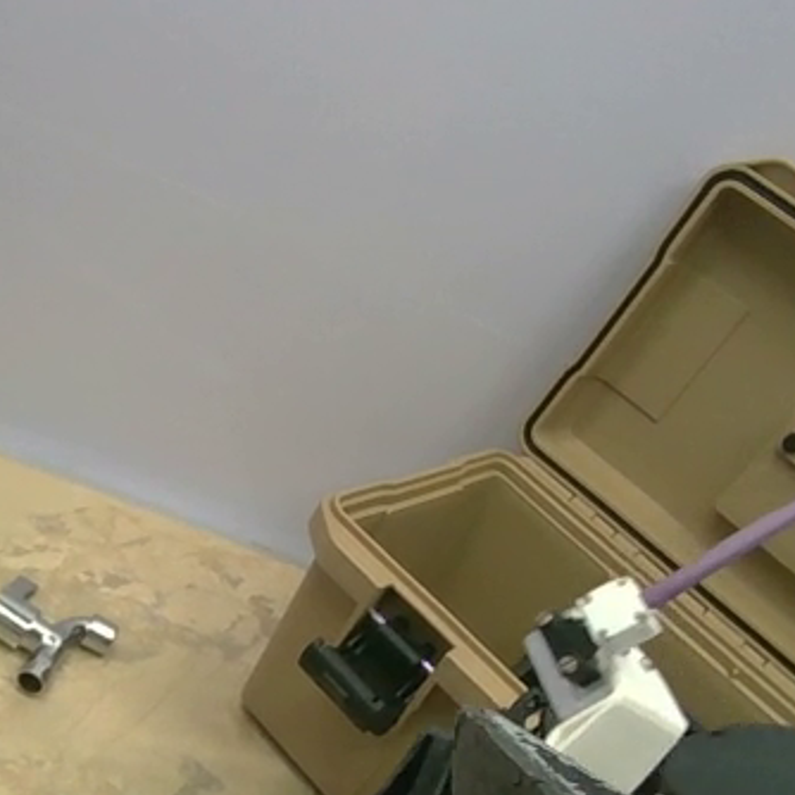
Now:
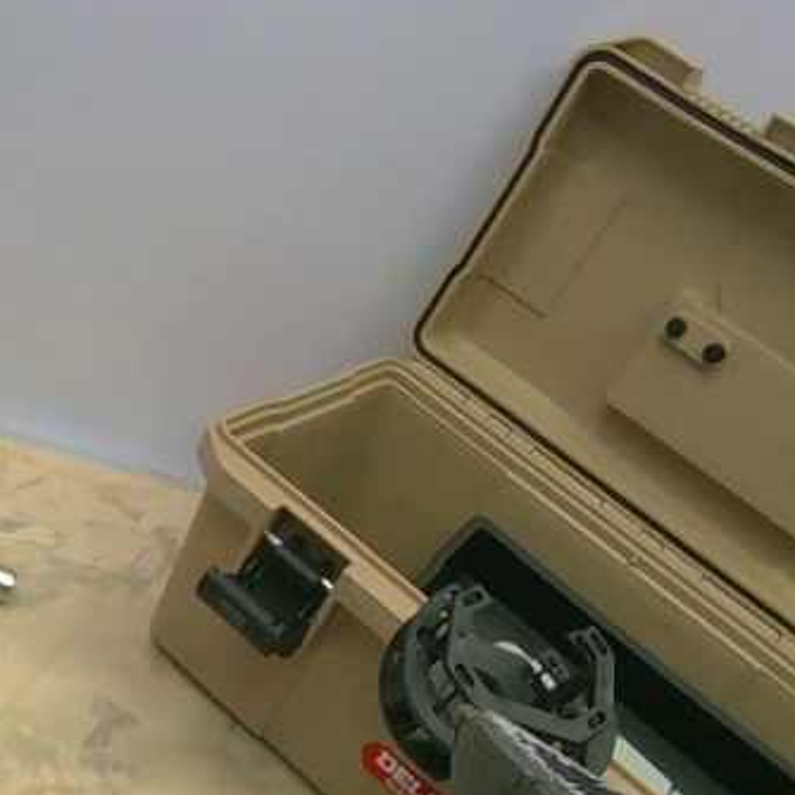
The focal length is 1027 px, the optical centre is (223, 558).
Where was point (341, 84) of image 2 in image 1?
[474, 186]
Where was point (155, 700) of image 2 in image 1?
[242, 766]
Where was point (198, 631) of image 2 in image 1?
[290, 702]
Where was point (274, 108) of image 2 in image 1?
[407, 204]
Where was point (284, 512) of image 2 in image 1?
[390, 592]
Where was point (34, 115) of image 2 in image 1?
[178, 195]
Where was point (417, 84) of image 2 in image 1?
[548, 190]
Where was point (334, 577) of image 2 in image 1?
[435, 659]
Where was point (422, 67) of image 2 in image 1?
[554, 175]
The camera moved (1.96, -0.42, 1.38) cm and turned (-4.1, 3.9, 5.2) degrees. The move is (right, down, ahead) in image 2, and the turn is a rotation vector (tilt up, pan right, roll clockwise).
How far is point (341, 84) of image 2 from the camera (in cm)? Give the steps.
Same point in image 1: (474, 186)
Lens distortion: small
Without the rotation = (474, 186) rotated by (4.1, -3.9, -5.2) degrees = (369, 88)
Disparity in x = 369 - 341 = 28 px
Pixels from centre = 369 - 223 = 146 px
Depth = (focal length * move right - pixels from centre * move ahead) / disparity = (1027 * 1.96 - 146 * 1.38) / 28 = (2012.92 - 201.48) / 28 = 1811.44 / 28 = 64.7 cm
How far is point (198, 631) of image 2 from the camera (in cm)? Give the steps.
Same point in image 1: (290, 702)
Lens distortion: small
Without the rotation = (290, 702) rotated by (4.1, -3.9, -5.2) degrees = (229, 624)
Disparity in x = 229 - 198 = 31 px
Pixels from centre = 229 - 223 = 6 px
Depth = (focal length * move right - pixels from centre * move ahead) / disparity = (1027 * 1.96 - 6 * 1.38) / 31 = (2012.92 - 8.28) / 31 = 2004.64 / 31 = 64.7 cm
